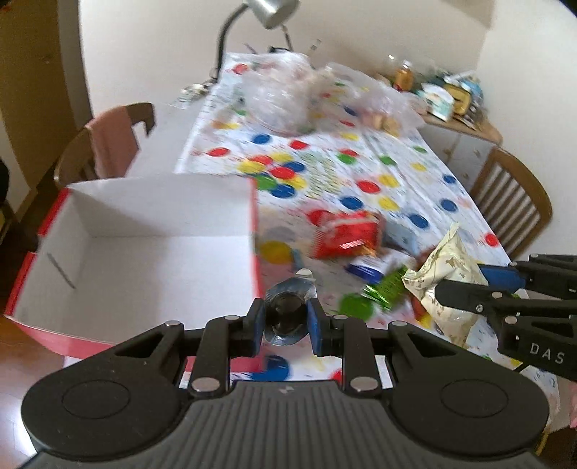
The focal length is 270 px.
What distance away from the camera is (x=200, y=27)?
2.278 feet

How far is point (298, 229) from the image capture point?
395mm

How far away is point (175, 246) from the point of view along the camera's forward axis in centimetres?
34.6

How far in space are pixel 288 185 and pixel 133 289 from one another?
11.75 inches

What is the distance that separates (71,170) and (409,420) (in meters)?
0.711

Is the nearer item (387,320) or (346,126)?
(387,320)

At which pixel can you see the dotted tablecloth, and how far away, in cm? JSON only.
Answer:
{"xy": [379, 162], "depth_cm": 54.9}

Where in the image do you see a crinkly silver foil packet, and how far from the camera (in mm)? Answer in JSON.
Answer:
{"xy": [289, 299], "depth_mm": 130}

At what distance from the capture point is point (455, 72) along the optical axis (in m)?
0.882

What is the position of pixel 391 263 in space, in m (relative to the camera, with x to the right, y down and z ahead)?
(0.134, 0.029, 0.324)

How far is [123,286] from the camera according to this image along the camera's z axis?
297 mm

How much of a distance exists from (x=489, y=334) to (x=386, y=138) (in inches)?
21.14

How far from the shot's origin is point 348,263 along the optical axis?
1.185ft

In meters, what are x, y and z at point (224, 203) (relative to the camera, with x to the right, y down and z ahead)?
(-0.076, -0.046, 0.328)

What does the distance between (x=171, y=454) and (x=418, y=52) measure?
1.278 metres

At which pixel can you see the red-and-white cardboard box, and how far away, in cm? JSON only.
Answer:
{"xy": [162, 224], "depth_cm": 33.9}

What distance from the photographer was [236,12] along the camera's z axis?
574 millimetres

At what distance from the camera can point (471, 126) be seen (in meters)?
0.855

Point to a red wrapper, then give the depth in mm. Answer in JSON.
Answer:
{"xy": [343, 235], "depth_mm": 359}

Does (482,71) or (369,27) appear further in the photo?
(482,71)

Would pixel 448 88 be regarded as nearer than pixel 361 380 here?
No
